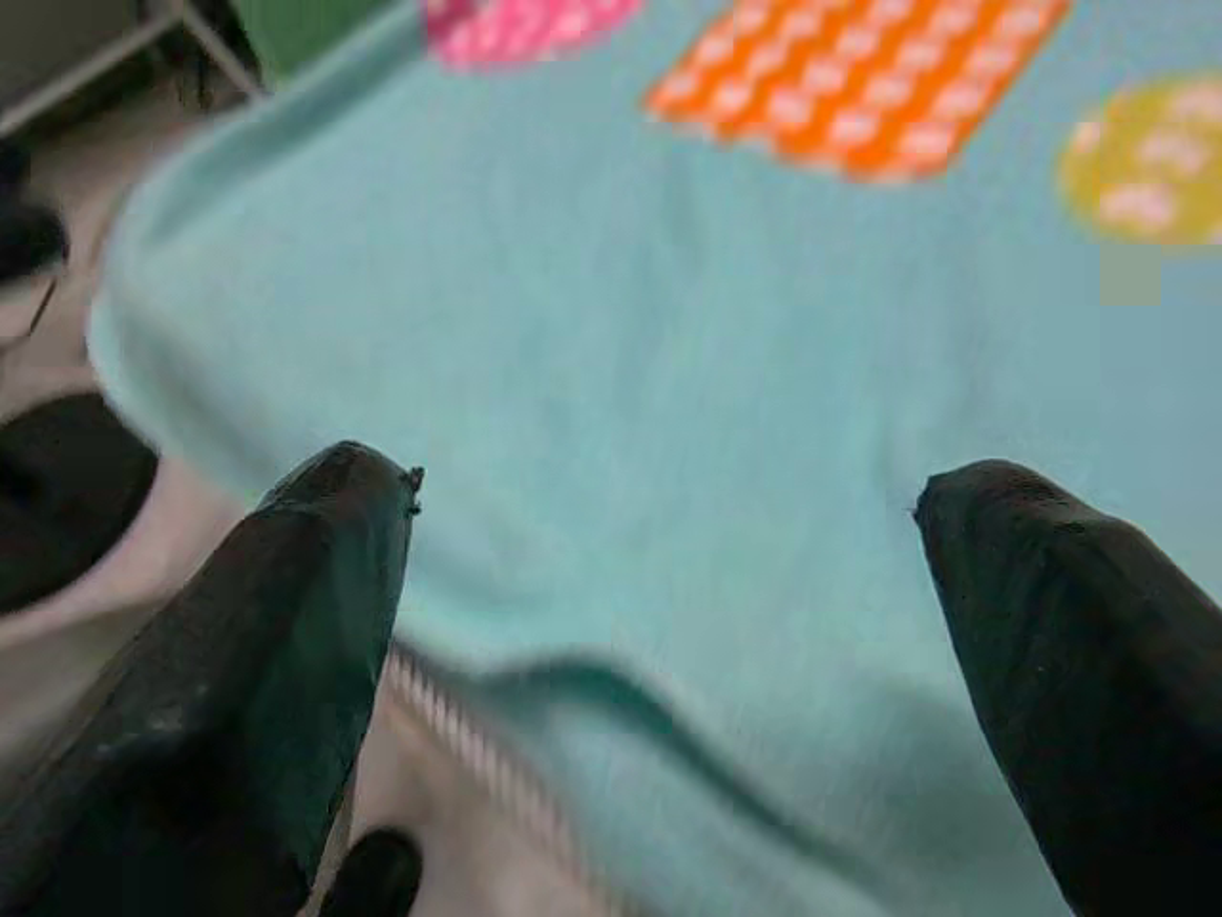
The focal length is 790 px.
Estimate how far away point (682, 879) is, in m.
0.17
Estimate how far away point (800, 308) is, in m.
0.24
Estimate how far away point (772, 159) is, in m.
0.29
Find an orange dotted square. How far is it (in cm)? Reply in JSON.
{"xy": [863, 86], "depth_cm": 30.4}
